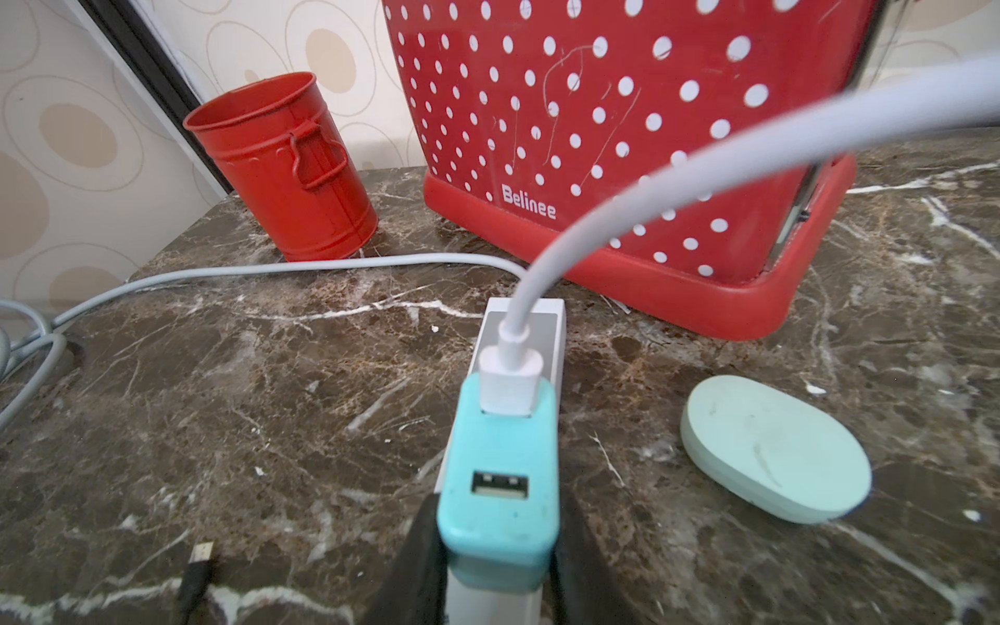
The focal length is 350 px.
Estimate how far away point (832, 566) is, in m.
0.126
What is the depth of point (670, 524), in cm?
14.3
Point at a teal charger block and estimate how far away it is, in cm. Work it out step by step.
Location: (498, 506)
Edges: (444, 479), (557, 488)
Size in pixels = √((557 - 444)² + (488 - 479)²) = 113 px
Real size ≈ 2.5 cm
Depth = focal length × real size / size in pixels = 350 × 2.5 / 113 = 7.7 cm
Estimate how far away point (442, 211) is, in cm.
28.9
